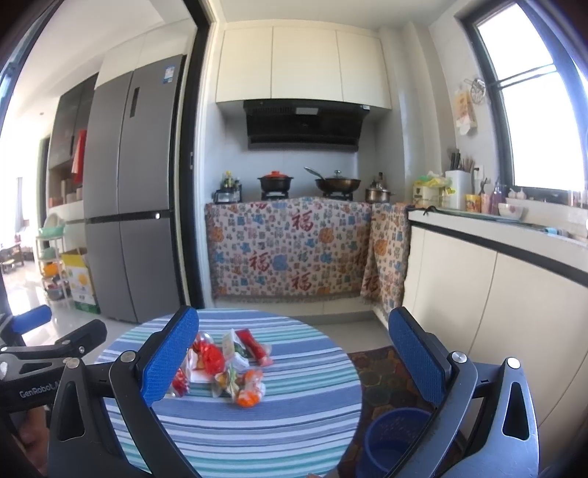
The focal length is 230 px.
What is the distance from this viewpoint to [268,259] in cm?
133.4

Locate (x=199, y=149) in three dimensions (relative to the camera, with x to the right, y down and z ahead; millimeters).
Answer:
(-509, -589, 1189)

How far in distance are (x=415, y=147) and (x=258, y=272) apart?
1.316 m

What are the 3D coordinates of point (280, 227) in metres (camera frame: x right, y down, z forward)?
(-0.030, -0.129, 1.289)

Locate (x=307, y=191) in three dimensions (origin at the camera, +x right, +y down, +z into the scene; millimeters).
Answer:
(174, -471, 1813)

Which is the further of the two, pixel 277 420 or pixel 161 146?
pixel 161 146

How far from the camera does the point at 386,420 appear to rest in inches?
22.57

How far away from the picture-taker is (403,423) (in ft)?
1.818

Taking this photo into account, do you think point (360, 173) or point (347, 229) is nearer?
point (347, 229)

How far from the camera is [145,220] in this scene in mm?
1247

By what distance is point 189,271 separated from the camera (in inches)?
51.43

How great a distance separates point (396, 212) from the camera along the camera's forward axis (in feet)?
3.500

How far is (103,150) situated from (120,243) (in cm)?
70.4

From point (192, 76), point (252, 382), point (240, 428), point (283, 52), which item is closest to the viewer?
point (240, 428)

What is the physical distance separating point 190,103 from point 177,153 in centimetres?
34.6

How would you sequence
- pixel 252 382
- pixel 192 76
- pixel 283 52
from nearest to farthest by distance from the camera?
pixel 252 382 < pixel 192 76 < pixel 283 52

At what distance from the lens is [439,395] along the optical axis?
0.061 metres

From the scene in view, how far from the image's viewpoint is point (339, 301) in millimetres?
1426

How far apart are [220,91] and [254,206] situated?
1049 millimetres

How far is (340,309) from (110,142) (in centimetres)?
199.3

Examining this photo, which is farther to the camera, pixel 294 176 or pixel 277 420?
pixel 294 176

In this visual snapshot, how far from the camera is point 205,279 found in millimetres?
1343

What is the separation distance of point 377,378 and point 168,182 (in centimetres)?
160.3
